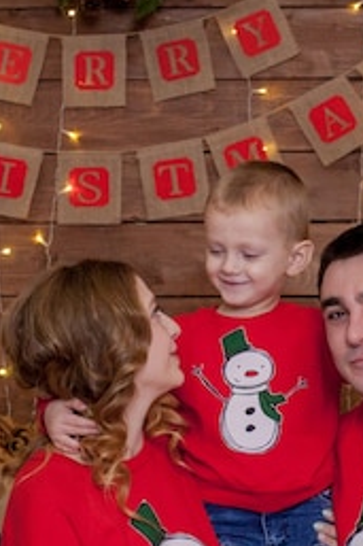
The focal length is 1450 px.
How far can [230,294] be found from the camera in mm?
2516

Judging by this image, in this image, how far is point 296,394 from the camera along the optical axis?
2.45 m

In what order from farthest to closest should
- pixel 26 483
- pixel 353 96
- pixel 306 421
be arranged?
1. pixel 353 96
2. pixel 306 421
3. pixel 26 483

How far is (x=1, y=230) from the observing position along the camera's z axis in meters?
3.35

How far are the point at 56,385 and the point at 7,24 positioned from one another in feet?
4.84

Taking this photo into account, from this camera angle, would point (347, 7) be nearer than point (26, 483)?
No

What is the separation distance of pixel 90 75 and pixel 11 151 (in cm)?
25

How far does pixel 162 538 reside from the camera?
6.88 ft

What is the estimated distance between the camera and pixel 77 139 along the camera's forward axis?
3.35 meters

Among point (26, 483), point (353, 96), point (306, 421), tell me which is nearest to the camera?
point (26, 483)

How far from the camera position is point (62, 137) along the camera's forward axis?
11.0ft

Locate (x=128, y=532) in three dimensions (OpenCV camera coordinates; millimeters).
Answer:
(-76, 369, 2055)

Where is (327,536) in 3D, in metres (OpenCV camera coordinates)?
(0.24, 0.43, 2.33)

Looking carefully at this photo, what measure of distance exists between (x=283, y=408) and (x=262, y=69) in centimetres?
112

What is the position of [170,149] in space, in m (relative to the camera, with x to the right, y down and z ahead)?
(-0.02, -0.28, 3.31)

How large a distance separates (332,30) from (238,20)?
0.22 meters

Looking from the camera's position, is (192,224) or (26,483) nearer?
(26,483)

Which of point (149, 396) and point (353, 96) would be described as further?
point (353, 96)

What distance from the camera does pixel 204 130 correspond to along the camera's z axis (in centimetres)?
334

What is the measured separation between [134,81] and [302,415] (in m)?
1.19

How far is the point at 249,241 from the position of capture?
249cm

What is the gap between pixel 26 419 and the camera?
332 centimetres

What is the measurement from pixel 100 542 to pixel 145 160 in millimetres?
1443
